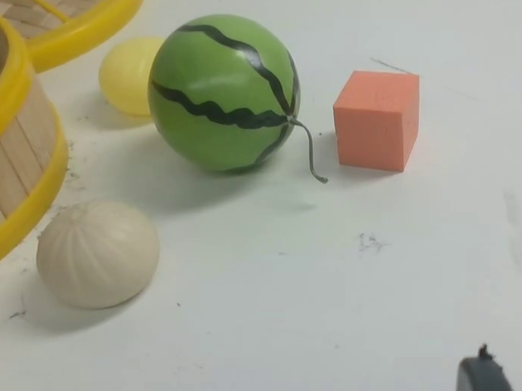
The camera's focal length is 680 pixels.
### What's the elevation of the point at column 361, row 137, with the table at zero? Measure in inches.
0.8

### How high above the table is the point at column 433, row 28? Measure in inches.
0.0

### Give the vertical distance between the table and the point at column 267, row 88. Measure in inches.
2.1

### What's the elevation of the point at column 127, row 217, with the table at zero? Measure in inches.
1.3

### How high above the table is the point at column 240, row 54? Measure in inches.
2.7

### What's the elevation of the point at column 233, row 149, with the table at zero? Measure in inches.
1.1

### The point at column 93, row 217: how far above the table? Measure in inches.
1.5

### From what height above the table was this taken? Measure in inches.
9.1

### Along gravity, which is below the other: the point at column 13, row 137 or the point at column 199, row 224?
point at column 199, row 224

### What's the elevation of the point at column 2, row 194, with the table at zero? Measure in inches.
1.1

